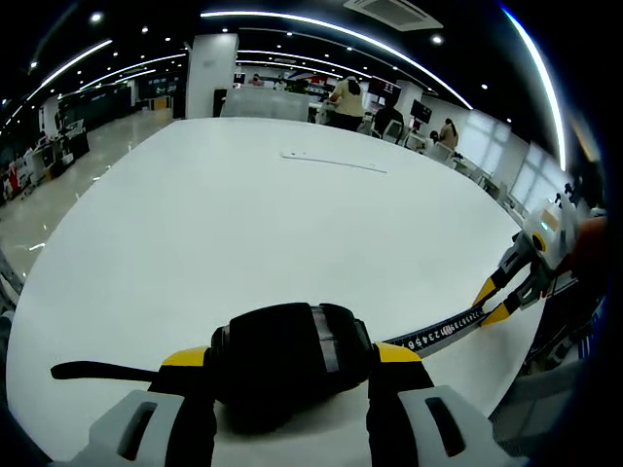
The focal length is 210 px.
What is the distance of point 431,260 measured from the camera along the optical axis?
10.45 inches

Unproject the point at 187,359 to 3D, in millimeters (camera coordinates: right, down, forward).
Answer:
(-54, 54, 77)

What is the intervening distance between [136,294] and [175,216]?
0.12 meters

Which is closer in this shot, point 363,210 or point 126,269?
point 126,269

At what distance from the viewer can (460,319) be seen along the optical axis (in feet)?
0.58

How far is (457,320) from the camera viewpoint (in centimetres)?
17.6

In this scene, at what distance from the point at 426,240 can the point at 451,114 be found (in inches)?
273.64

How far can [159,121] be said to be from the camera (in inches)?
131.65

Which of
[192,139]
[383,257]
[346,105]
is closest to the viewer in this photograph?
[383,257]

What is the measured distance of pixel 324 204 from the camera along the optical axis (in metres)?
0.31

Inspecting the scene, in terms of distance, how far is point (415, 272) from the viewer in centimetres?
23.8

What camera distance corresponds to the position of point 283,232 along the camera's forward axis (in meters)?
0.25

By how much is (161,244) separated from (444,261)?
39.6 centimetres

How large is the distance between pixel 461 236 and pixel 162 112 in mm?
6494

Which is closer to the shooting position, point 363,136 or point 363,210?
point 363,210

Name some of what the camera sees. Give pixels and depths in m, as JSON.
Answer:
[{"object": "black tape measure", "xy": [291, 360], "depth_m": 0.067}]

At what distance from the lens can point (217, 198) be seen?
27.7 cm

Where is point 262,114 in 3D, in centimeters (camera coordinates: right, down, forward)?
(-21.2, -74.7, 97.4)
